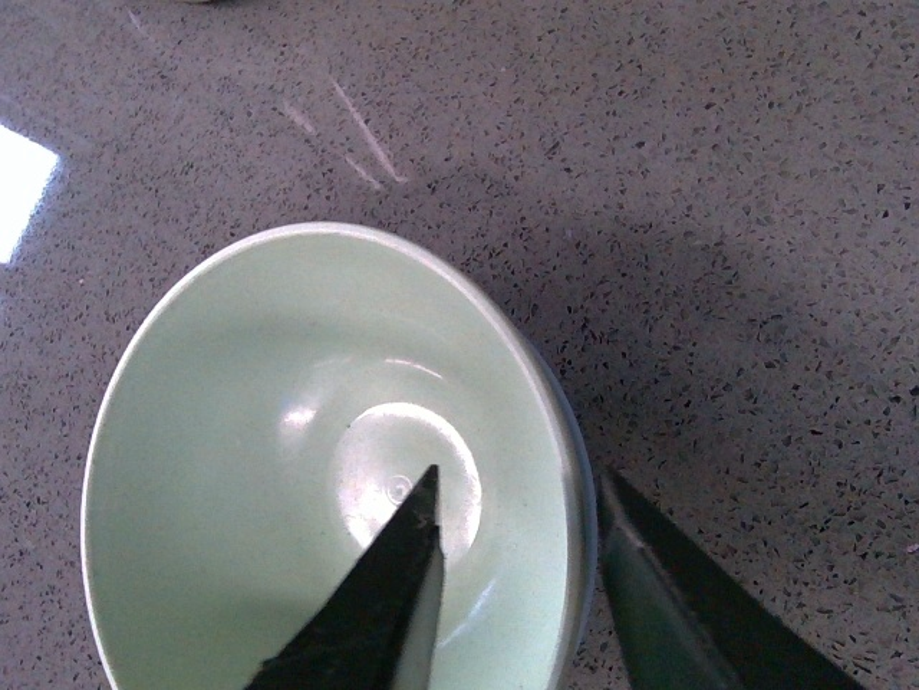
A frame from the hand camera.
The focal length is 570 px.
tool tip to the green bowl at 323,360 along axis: 73 millimeters
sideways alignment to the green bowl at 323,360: 49 millimeters left
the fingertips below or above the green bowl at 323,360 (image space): below
